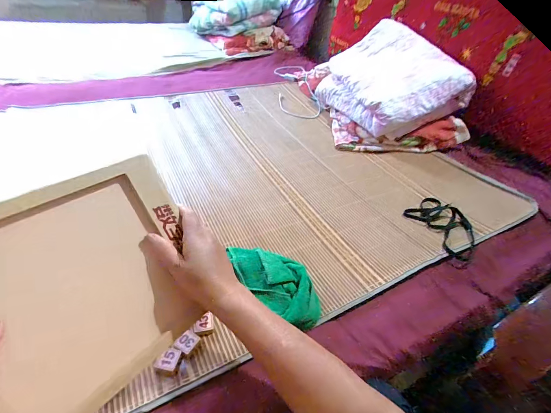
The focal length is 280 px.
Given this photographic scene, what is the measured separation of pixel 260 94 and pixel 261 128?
0.243 metres

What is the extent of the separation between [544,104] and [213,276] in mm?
858

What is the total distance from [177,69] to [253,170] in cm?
79.1

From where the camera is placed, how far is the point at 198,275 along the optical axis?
362mm

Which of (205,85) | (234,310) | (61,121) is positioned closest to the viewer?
(234,310)

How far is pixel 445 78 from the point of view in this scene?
87.7cm

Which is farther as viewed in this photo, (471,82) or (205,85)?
(205,85)

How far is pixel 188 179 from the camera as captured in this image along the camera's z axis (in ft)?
2.382

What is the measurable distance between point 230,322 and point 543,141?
0.797 meters

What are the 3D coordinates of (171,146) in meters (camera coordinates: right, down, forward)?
(-0.300, -0.173, 0.821)

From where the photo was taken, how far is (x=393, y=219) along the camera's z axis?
2.191 ft

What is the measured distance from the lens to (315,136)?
3.172 ft

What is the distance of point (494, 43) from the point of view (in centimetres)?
87.2

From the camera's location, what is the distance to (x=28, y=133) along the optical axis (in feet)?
2.538

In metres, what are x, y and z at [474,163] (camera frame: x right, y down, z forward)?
(0.679, -0.147, 0.966)

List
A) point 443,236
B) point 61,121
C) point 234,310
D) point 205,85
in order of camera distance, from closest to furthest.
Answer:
point 234,310, point 443,236, point 61,121, point 205,85

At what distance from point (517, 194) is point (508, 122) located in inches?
10.06

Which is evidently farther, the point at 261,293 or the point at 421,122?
the point at 421,122

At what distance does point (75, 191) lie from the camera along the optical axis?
32.7cm

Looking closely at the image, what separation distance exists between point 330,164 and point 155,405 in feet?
2.231

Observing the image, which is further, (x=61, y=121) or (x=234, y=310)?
(x=61, y=121)

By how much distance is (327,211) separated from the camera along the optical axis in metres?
0.686

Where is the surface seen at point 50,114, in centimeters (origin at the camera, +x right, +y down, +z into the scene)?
(-67.5, -27.5, 85.0)
